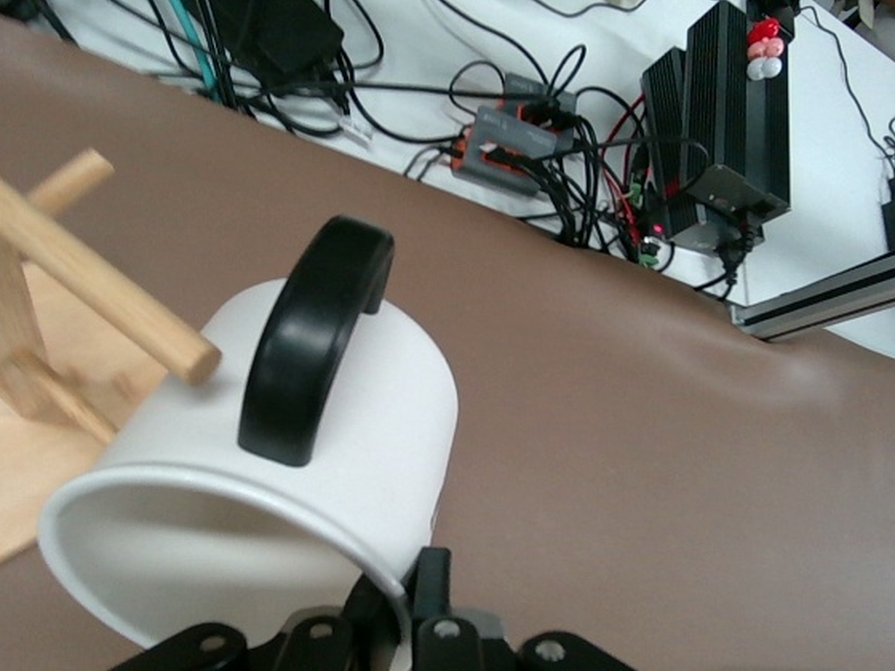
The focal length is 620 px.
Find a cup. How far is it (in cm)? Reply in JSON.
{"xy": [282, 480], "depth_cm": 12.6}
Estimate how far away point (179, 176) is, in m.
0.479
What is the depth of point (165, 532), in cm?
18.0
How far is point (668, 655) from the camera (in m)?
0.591
